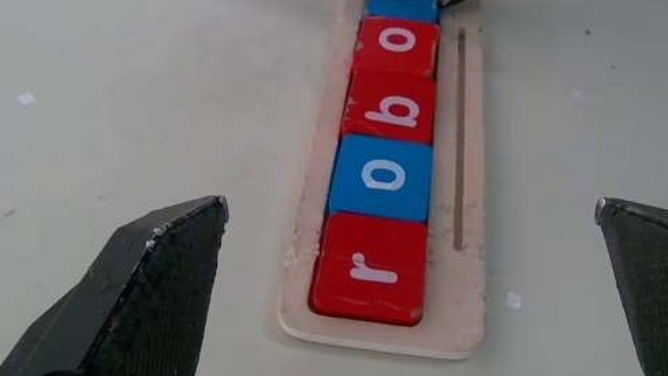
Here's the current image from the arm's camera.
Prompt: open gripper how much for the red block at 369,279 (inches)?
Response: 1.2

Prompt: Judging by the image, how wide do you think the blue block at 381,179 is (inches)?
Response: 1.3

Prompt: Could you estimate how far the pale wooden tray at 448,331 is from the camera (inches)?
Response: 6.3

